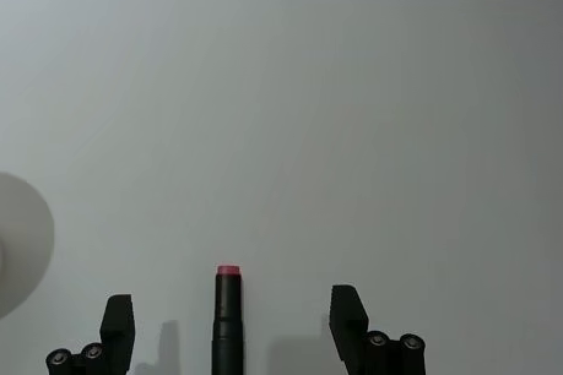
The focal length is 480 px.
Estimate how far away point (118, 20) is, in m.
0.405
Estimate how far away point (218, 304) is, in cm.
28.4
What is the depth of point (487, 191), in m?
0.348
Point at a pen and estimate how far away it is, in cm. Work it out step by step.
Position in the image: (223, 341)
Edge pixels: (212, 335), (243, 335)
Size in the image = 243 - 212 = 31 px
Actual size ~ 1.8 cm
Distance from the camera = focal length * actual size / size in the image = 480 * 1.8 / 31 = 27.9 cm
